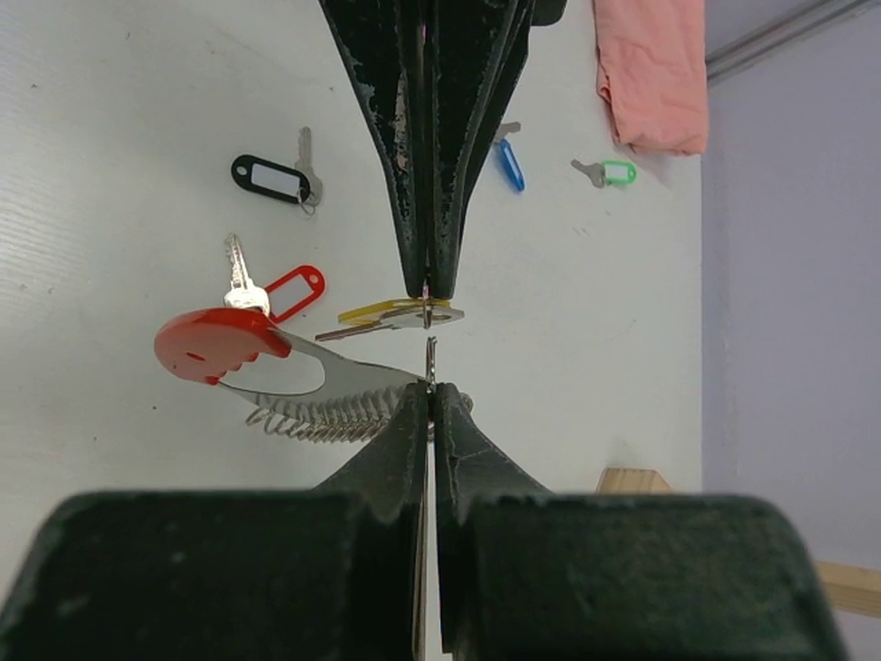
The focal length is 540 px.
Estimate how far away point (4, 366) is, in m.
0.233
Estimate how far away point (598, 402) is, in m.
0.502
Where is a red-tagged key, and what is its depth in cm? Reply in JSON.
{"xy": [295, 289], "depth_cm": 32.3}
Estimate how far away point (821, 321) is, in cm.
58.4
